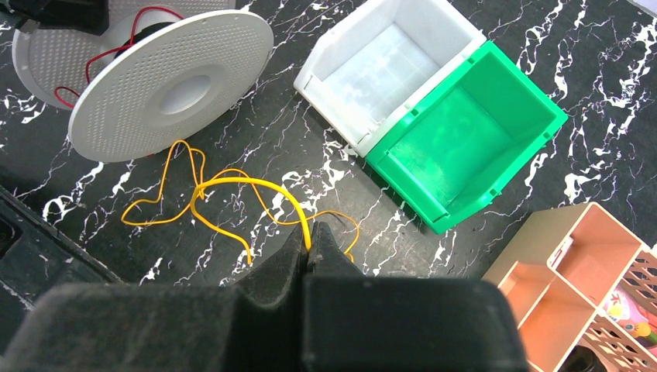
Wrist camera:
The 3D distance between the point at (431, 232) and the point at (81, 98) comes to 36 cm.
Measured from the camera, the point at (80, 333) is 3 cm away.
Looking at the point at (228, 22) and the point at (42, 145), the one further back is the point at (42, 145).
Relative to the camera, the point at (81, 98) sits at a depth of 21 cm.
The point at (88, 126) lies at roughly 24 cm from the camera.
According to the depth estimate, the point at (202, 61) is 26 cm from the camera.
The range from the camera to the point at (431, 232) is 40 cm.
